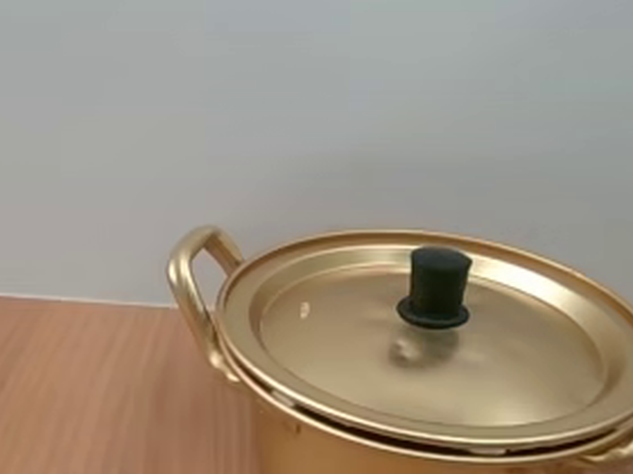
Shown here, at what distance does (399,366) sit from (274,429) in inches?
1.95

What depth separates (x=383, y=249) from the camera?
40.4cm

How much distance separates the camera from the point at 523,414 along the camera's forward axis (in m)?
0.293

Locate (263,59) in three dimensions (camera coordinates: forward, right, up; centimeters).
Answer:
(44.4, -2.7, 8.6)

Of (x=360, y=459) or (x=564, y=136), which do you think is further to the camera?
(x=564, y=136)

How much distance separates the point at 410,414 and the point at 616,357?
91 mm

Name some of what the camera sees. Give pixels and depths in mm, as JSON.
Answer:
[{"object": "knob", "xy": [432, 281], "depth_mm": 332}, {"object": "lid", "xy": [530, 353], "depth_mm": 329}]

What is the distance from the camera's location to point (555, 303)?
1.227 feet

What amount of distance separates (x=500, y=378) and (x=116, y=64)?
0.823 feet

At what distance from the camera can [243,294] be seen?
349 mm

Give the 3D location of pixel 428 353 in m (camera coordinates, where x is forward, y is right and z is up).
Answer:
(0.320, 0.040, -0.042)

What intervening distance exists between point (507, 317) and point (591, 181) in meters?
0.150

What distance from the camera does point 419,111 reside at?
45.6 centimetres

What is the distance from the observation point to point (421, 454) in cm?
27.7

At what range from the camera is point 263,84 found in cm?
44.8

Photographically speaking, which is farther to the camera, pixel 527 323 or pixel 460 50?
pixel 460 50

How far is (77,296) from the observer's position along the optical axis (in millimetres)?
496

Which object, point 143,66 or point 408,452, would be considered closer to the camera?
point 408,452
